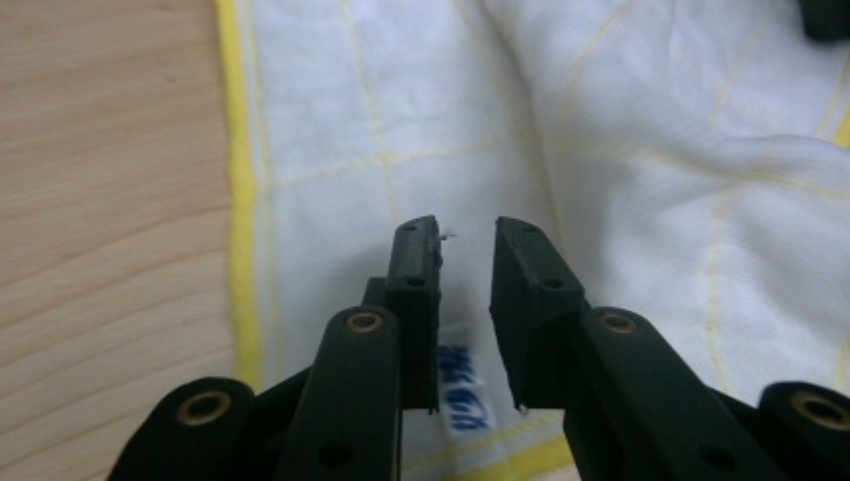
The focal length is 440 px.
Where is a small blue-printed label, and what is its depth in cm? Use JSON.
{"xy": [470, 415], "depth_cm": 11.0}
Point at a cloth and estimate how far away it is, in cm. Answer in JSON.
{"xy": [498, 87], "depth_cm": 15.9}
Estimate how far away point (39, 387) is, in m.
0.108
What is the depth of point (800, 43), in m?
0.175
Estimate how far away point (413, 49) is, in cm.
16.6
